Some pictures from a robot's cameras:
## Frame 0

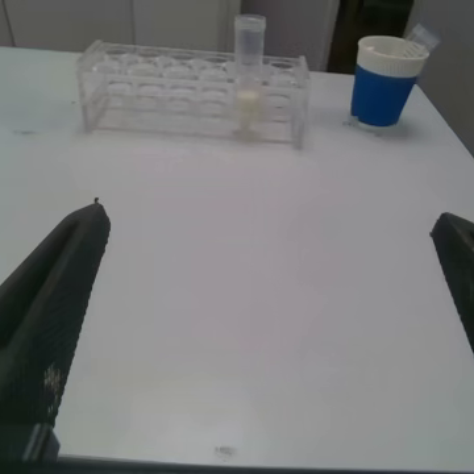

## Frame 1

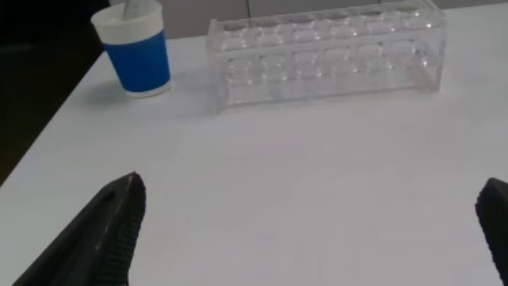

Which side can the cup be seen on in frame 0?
right
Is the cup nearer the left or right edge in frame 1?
left
